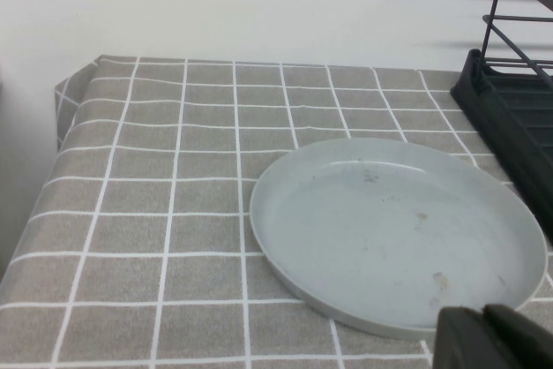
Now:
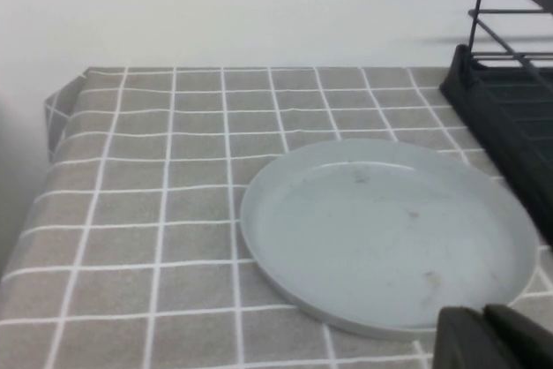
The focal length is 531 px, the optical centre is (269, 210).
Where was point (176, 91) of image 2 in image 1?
[187, 83]
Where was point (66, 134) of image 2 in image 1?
[76, 121]
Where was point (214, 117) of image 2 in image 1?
[225, 111]
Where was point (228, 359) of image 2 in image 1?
[235, 351]
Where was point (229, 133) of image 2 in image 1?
[239, 127]
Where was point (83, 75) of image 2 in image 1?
[94, 63]
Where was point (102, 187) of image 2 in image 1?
[112, 175]
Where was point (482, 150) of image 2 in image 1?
[491, 155]
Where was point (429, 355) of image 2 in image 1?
[432, 354]
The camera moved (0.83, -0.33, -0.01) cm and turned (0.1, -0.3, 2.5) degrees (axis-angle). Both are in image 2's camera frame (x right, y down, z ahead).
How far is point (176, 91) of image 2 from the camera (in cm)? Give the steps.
In image 1: (187, 83)
Lens distortion: small
Without the rotation = (187, 83) rotated by (-0.1, 0.3, -2.5) degrees = (184, 88)
Shift in x = 184 - 176 = 8 px, too small to triangulate
Depth: about 52.6 cm
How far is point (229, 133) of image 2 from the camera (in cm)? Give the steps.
In image 1: (239, 127)
Lens distortion: small
Without the rotation = (239, 127) rotated by (-0.1, 0.3, -2.5) degrees = (238, 129)
Shift in x = 238 - 229 = 9 px, too small to triangulate
Depth: about 47.1 cm
